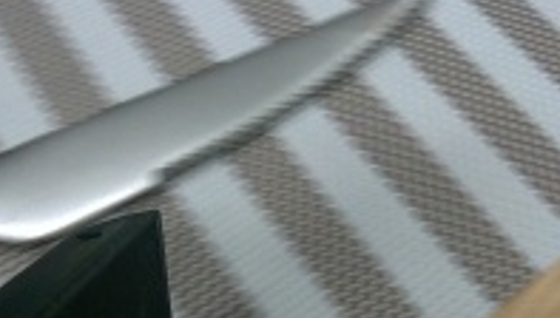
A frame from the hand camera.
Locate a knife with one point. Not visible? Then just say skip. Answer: 109,151
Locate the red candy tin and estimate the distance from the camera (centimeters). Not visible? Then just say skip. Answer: skip
